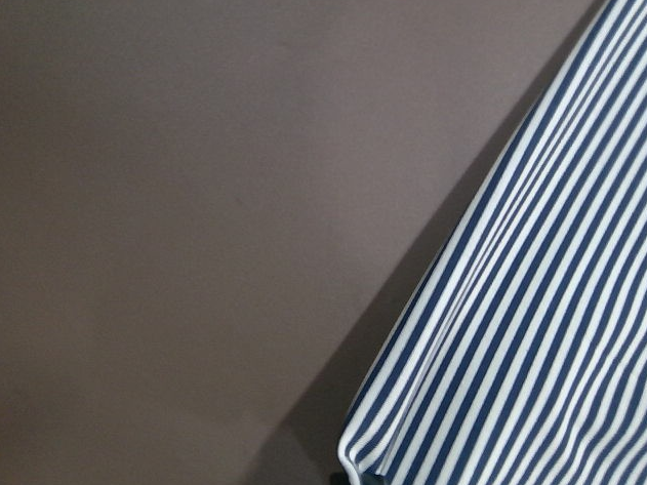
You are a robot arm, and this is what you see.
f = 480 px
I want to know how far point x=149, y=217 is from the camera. Maybe 183mm.
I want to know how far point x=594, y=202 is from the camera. Maybe 191mm.
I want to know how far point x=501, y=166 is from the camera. Maybe 189mm.
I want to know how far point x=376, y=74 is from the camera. Maybe 192mm.
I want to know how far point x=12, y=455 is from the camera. Maybe 173mm.
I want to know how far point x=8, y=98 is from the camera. Maybe 186mm.
